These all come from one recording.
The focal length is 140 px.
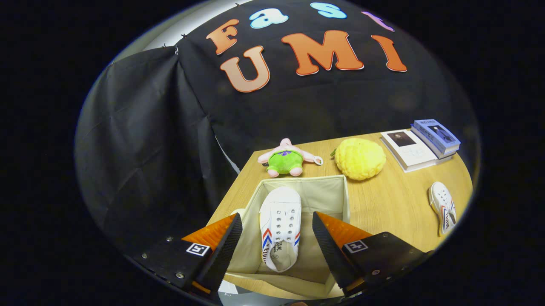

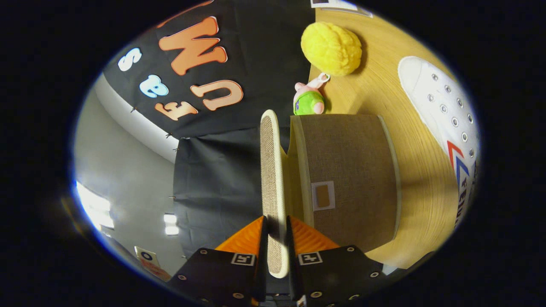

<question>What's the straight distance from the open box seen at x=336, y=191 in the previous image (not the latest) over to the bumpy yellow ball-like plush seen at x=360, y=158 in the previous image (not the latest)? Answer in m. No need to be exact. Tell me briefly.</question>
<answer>It comes to 0.17 m.</answer>
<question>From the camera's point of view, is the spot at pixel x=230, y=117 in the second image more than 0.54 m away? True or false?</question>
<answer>true</answer>
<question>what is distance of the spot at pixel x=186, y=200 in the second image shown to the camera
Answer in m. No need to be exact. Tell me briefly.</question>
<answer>It's 0.98 m away.</answer>
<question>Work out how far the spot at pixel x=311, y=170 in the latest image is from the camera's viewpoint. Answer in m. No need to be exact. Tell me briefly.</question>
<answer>I'd say 0.17 m.</answer>
